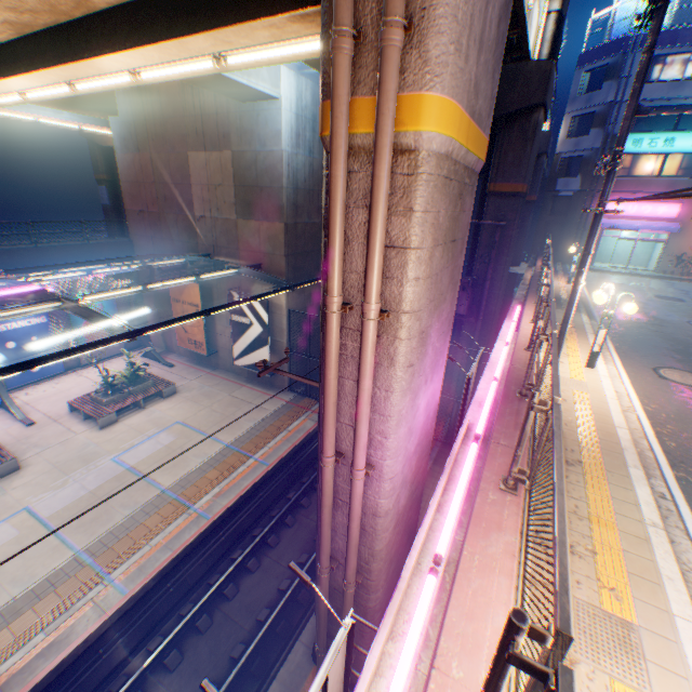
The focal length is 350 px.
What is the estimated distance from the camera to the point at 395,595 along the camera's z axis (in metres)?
3.48

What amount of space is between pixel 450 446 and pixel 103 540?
13.5 metres

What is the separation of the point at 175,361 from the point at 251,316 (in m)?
8.08

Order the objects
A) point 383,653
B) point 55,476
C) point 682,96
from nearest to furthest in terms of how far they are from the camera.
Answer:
1. point 383,653
2. point 55,476
3. point 682,96

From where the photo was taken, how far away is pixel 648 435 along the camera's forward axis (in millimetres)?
7363

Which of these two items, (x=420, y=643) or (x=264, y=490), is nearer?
(x=420, y=643)

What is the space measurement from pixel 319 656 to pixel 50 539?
9251mm

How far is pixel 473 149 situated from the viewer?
15.9 ft

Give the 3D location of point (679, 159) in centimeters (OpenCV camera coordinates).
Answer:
(2445, -1367, 2536)

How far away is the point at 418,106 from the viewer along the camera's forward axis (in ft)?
11.5

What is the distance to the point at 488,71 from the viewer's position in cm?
462

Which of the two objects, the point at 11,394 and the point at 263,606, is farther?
the point at 11,394

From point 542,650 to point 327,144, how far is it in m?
4.78

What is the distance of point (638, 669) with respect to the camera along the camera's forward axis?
337 centimetres

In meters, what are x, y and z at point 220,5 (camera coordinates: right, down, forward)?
(-1.86, -5.01, 5.10)

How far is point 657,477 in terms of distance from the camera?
616 cm

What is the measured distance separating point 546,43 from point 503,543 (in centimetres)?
1750

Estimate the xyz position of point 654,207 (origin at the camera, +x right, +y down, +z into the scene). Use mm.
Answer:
(23545, -10597, 26391)

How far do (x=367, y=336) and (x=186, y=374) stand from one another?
63.7 feet

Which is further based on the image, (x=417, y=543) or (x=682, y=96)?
(x=682, y=96)

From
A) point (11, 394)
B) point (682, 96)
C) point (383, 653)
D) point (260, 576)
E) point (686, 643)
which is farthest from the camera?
point (682, 96)

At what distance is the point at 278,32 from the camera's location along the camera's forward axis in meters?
5.23

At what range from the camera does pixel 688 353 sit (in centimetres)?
1200
